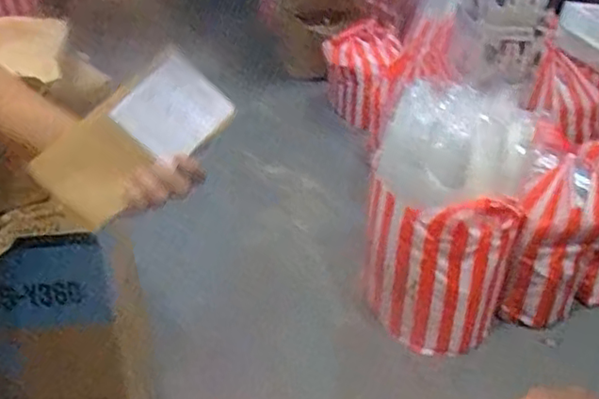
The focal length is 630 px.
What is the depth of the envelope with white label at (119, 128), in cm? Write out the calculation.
Edge pixels: (58, 199), (207, 78)
True size ≈ 19.4 cm
Size in the image = sqrt((207 - 58)^2 + (199 - 78)^2) = 192 px
Depth = focal length * true size / size in the image = 630 * 19.4 / 192 = 63.7 cm
